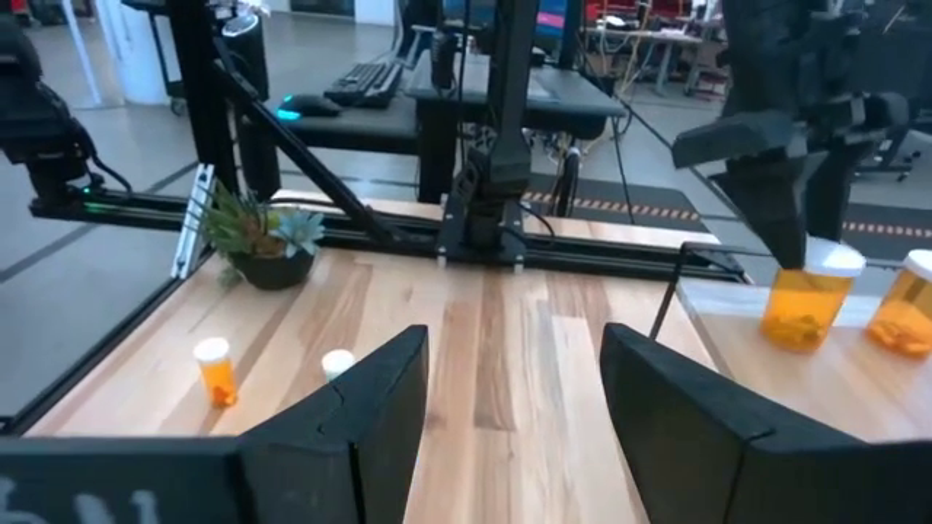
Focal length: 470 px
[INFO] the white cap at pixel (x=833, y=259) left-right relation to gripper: right
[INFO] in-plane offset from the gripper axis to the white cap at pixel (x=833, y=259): right by 22.2cm, down by 4.8cm
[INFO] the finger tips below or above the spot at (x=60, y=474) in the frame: above
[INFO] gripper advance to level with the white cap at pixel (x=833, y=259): 18.8cm
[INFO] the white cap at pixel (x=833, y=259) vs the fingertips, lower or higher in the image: higher
